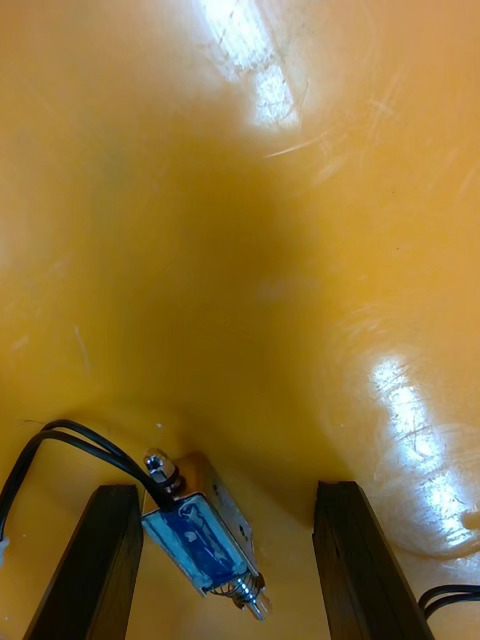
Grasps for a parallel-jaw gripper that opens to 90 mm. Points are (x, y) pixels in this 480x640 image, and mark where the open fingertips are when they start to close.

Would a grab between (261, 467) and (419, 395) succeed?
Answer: No

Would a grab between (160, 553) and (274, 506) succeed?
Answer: Yes

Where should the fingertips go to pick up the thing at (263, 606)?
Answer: [[153, 560], [286, 501]]

